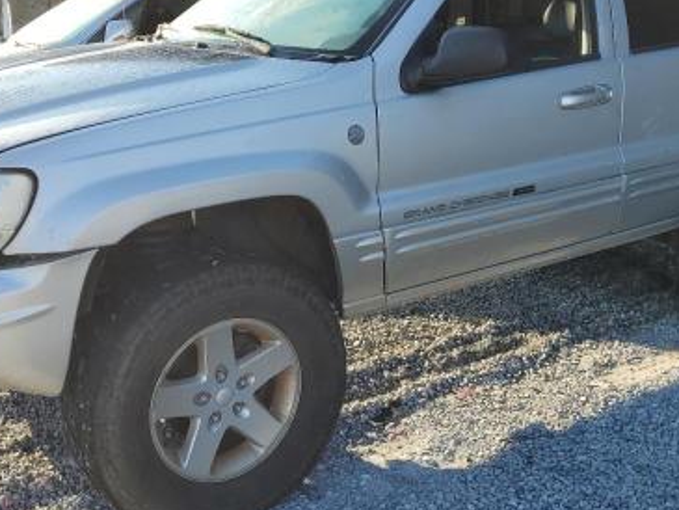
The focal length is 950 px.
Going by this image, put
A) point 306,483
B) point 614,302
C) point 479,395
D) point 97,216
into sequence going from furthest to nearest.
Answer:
1. point 614,302
2. point 479,395
3. point 306,483
4. point 97,216

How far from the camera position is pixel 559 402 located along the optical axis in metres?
3.79

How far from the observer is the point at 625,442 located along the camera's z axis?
3456 millimetres

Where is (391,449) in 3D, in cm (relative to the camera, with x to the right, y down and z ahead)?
(19, 69, 344)

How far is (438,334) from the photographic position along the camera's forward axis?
177 inches

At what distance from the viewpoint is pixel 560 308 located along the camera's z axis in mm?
4862

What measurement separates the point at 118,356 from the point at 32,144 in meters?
0.63

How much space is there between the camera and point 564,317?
15.5 ft

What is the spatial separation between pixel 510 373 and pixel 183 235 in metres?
1.74

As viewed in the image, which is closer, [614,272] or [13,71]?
[13,71]

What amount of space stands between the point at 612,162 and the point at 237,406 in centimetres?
185

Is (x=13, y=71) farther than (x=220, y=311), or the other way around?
(x=13, y=71)

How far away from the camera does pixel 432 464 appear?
3325 millimetres

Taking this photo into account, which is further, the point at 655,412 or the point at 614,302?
the point at 614,302

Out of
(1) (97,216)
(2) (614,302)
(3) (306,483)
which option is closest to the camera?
(1) (97,216)

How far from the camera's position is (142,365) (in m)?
2.68

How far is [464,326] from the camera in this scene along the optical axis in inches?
181

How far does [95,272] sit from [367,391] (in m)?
1.54

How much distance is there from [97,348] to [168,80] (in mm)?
868

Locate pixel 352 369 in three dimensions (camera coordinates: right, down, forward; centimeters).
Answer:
(6, 49, 411)

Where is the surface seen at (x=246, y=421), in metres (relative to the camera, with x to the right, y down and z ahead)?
(-0.29, 0.51, 2.99)

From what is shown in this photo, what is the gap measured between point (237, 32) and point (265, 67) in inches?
23.5

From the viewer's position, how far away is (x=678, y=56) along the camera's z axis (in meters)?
3.97
